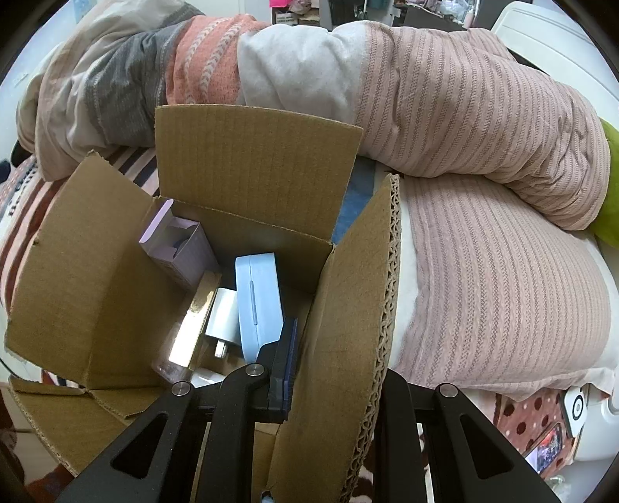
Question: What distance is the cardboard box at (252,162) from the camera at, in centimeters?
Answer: The camera is 12.6 centimeters from the cardboard box at (252,162).

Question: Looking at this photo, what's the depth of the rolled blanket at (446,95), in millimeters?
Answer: Estimated at 165 millimeters.

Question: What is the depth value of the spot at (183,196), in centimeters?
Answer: 14.9 centimeters.

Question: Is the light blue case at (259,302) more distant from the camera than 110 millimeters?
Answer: yes

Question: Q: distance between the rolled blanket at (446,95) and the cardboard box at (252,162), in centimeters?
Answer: Straight line: 19.3 centimeters.

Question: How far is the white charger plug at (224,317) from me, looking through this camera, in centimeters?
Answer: Depth: 16.5 centimeters.

